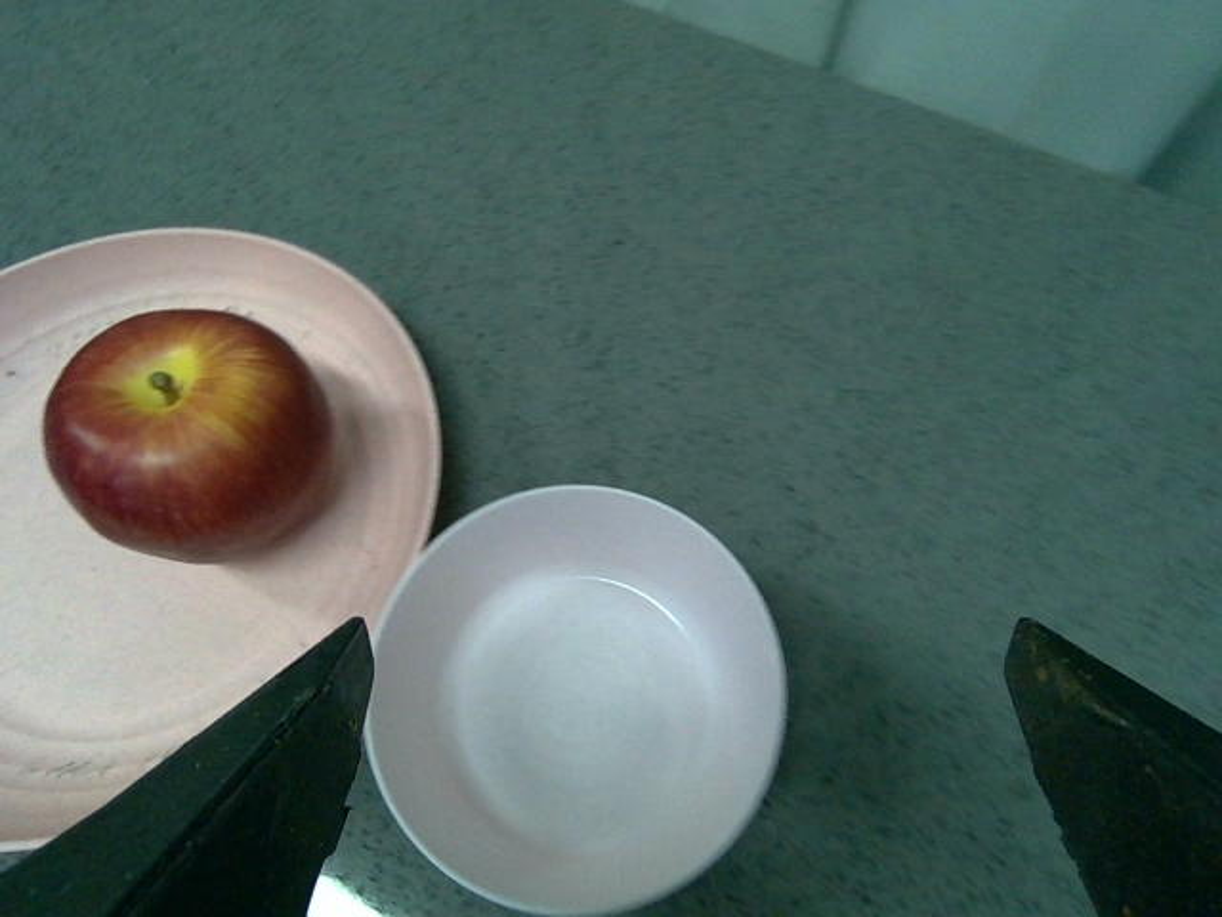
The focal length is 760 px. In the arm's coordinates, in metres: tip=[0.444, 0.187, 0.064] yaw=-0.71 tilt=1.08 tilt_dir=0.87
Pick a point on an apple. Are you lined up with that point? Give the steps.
Apple: pixel (188, 428)
Going straight down, the gripper lands at: (638, 809)
Gap right in the image ≈ -0.127 m
Gap up in the image ≈ 0.085 m
Image right, in the arm's axes = (cos(yaw), sin(yaw)) = (cos(-0.71), sin(-0.71)) = (0.758, -0.652)
Image up, in the arm's axes = (-sin(yaw), cos(yaw)) = (0.652, 0.758)
Move = gap right × image right + gap up × image up = -0.127 × (0.758, -0.652) + 0.085 × (0.652, 0.758) = (-0.041, 0.147) m
Target = tip + move = (0.444, 0.187) + (-0.041, 0.147) = (0.403, 0.334) m
Distance to move = √((-0.041)² + 0.147²) = 0.153 m
Lined up (within 0.02 m)? 0.153 ≥ 0.02, so no
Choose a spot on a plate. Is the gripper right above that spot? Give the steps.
Plate: pixel (128, 648)
Going straight down, the gripper lands at: (638, 809)
Gap right in the image ≈ -0.174 m
Gap up in the image ≈ 0.048 m
Image right, in the arm's axes = (cos(yaw), sin(yaw)) = (cos(-0.71), sin(-0.71)) = (0.758, -0.652)
Image up, in the arm's axes = (-sin(yaw), cos(yaw)) = (0.652, 0.758)
Move = gap right × image right + gap up × image up = -0.174 × (0.758, -0.652) + 0.048 × (0.652, 0.758) = (-0.101, 0.150) m
Target = tip + move = (0.444, 0.187) + (-0.101, 0.150) = (0.343, 0.337) m
Distance to move = √((-0.101)² + 0.150²) = 0.181 m
Lined up (within 0.02 m)? 0.181 ≥ 0.02, so no
